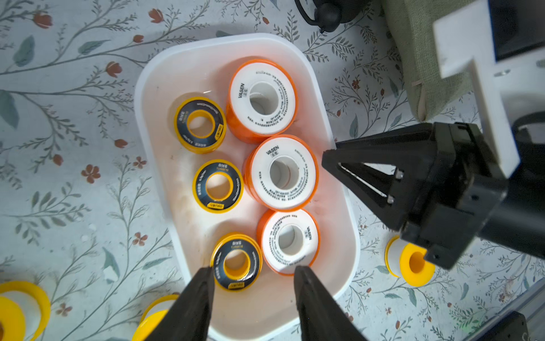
Operator: Counting the yellow spool seen at (x=407, y=265) and the orange spool seen at (x=262, y=97), how many lie further left in the image than the orange spool seen at (x=262, y=97): none or one?
Robot: none
Operator: If one arm comes in from the left edge of the photo and another from the right, which arm is nearer to the yellow spool seen at (x=407, y=265), right or left?
Robot: right
